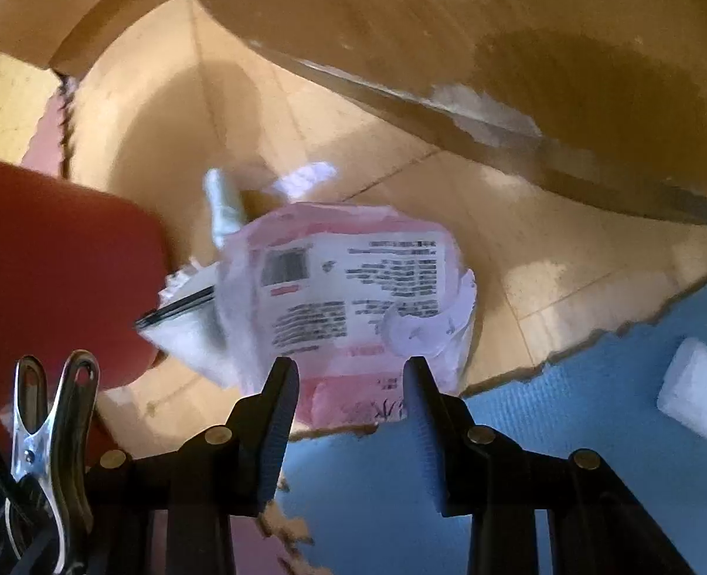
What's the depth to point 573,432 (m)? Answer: 0.176m.
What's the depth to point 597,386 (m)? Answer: 0.173m.
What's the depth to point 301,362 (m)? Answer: 0.203m.
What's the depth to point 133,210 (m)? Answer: 0.290m.
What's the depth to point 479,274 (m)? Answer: 0.213m.
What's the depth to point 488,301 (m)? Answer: 0.211m.
